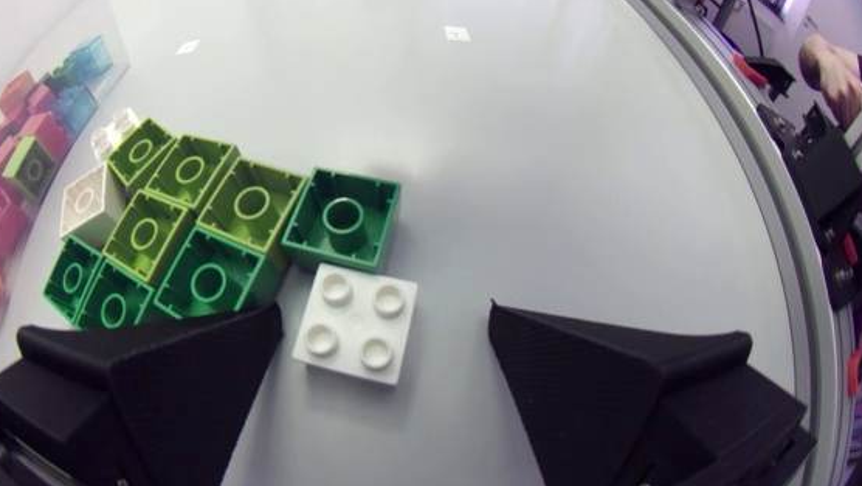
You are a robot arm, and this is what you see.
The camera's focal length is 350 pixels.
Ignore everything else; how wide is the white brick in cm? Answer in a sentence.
The white brick measures 3.1 centimetres across.
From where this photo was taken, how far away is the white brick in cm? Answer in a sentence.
The white brick has a depth from the camera of 9.8 centimetres.
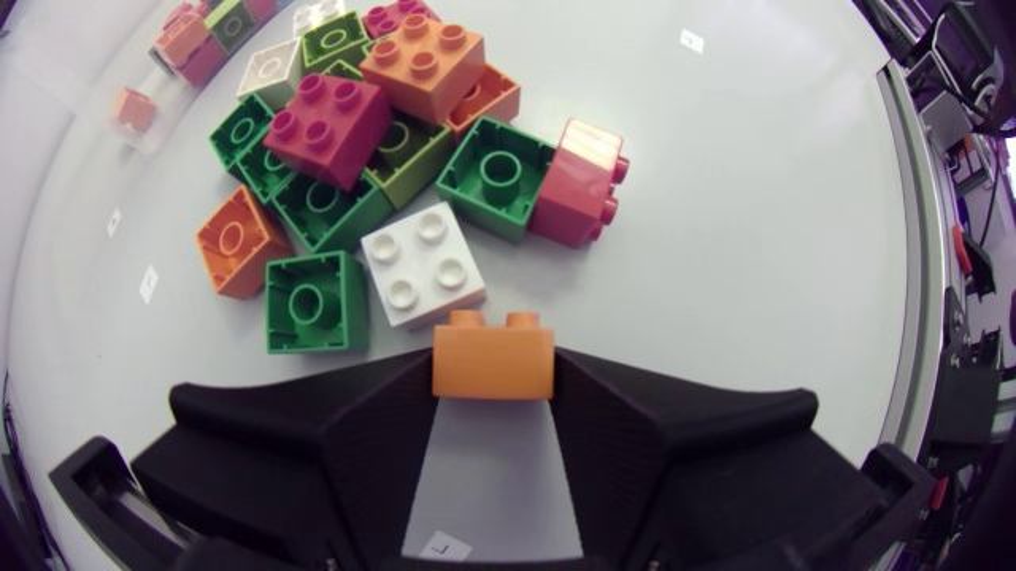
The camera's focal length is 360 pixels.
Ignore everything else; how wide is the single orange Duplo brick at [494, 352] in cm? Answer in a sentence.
The single orange Duplo brick at [494, 352] measures 1.9 centimetres across.
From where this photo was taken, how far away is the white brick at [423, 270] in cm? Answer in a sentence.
The white brick at [423, 270] has a depth from the camera of 10.9 centimetres.
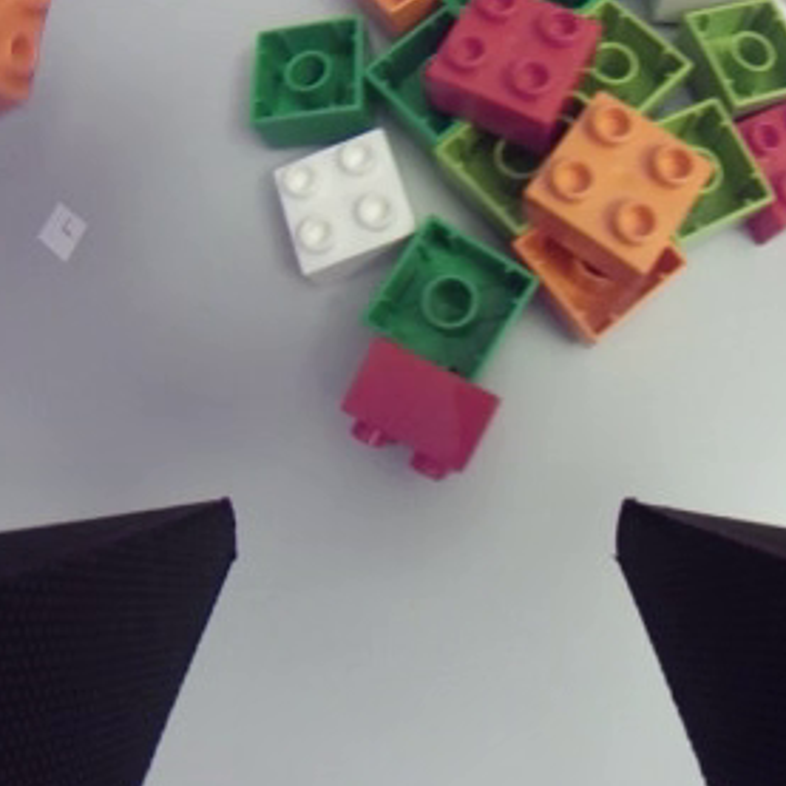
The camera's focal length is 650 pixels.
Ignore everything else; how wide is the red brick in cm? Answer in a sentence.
The red brick measures 2.0 centimetres across.
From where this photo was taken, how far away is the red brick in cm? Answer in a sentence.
The red brick has a depth from the camera of 14.4 centimetres.
